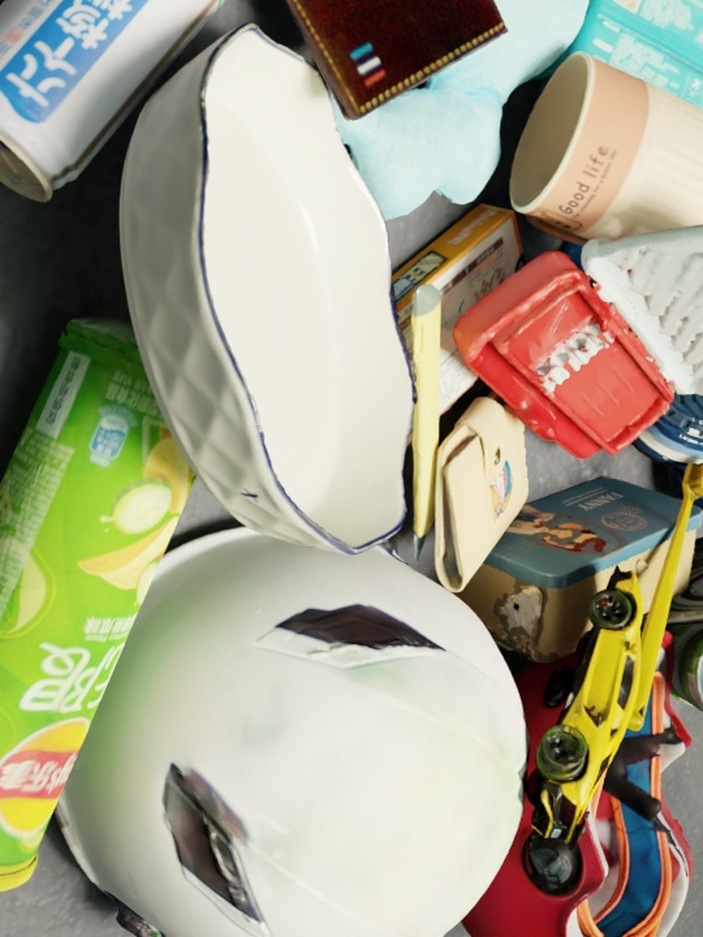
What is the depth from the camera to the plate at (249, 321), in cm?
46.9
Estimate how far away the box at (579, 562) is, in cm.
75.5
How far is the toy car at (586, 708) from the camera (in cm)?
63.6
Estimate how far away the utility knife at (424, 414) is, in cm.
60.6
